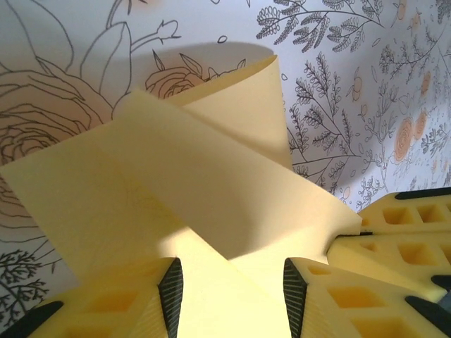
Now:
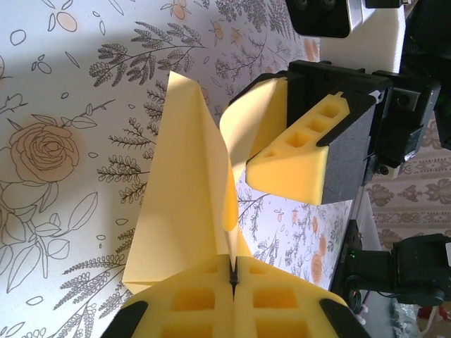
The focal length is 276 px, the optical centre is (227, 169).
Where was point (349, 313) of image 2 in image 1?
on the gripper
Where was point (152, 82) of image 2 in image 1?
[315, 52]
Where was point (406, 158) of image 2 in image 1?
out of view
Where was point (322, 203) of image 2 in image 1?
moved
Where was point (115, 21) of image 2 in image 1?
out of view
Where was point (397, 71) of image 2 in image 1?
out of view
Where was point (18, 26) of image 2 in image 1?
out of view
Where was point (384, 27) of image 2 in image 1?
out of view
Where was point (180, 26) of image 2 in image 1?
out of view
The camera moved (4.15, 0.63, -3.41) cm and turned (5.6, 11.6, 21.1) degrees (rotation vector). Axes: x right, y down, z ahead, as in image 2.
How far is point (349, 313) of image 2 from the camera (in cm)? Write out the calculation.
Same point in image 1: it moves with the camera, so can't triangulate
Depth by eye: about 5.8 cm
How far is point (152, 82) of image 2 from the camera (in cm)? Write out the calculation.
Same point in image 1: (315, 52)
Lens distortion: small
Without the rotation = (315, 52) rotated by (-5.6, -11.6, -21.1) degrees = (216, 73)
Parallax in x = 216 - 152 = 64 px
Pixels from centre = 216 - 227 = -11 px
Depth = (focal length * move right - pixels from centre * move ahead) / parallax = (276 * 4.15 - (-11) * (-3.41)) / 64 = (1145.4 - 37.51) / 64 = 1107.89 / 64 = 17.3 cm
